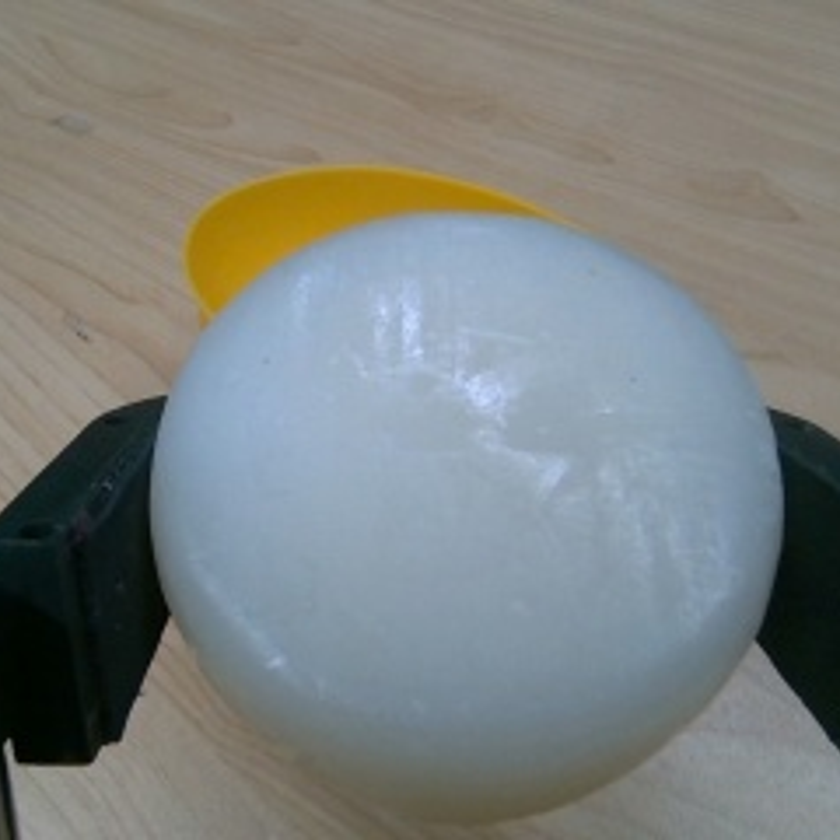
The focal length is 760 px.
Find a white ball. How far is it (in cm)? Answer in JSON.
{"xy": [467, 502], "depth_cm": 7.0}
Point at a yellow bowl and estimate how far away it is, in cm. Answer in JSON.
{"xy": [302, 204], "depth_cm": 20.9}
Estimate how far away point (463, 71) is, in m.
0.327
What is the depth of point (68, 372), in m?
0.247
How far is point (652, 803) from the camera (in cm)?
15.9
